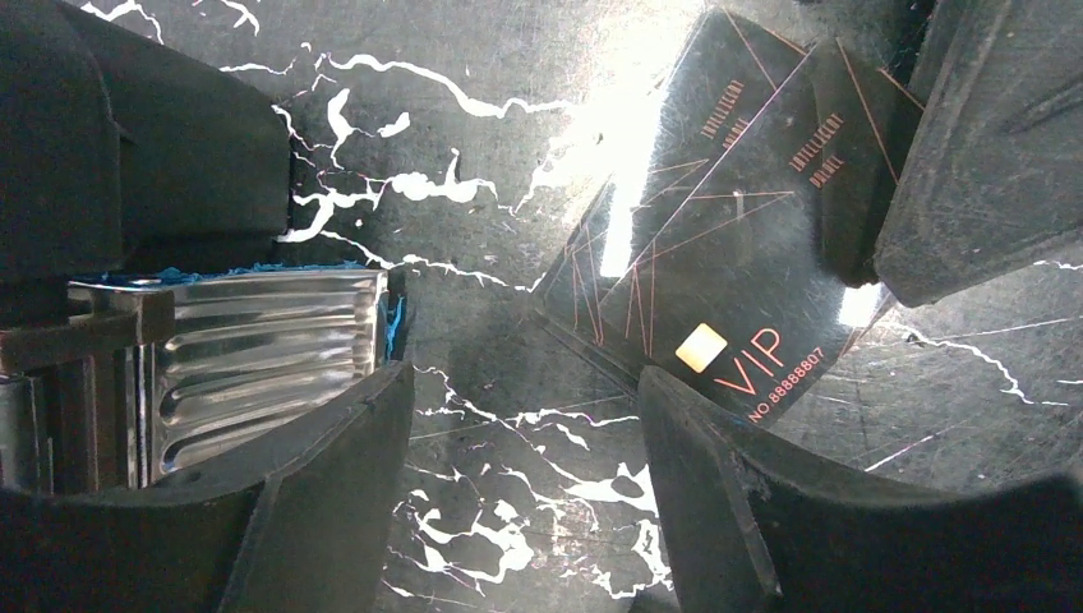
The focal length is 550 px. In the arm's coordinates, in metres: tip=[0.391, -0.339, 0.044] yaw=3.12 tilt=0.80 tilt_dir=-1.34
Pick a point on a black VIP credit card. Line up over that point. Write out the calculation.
Black VIP credit card: at (731, 307)
Where the gripper would land: (542, 360)
Gap right in the picture ~ 0.055 m
Gap up in the picture ~ 0.018 m
Picture right, in the arm's axes = (cos(yaw), sin(yaw)) = (cos(3.12), sin(3.12)) = (-1.000, 0.022)
Picture up, in the arm's axes = (-sin(yaw), cos(yaw)) = (-0.022, -1.000)
Move = gap right * picture right + gap up * picture up = 0.055 * (-1.000, 0.022) + 0.018 * (-0.022, -1.000) = (-0.055, -0.017) m
Goal = tip + move = (0.391, -0.339) + (-0.055, -0.017) = (0.336, -0.356) m
Length of the move = sqrt((-0.055)**2 + (-0.017)**2) = 0.058 m
Already lined up (within 0.02 m)? 0.058 >= 0.02, so no
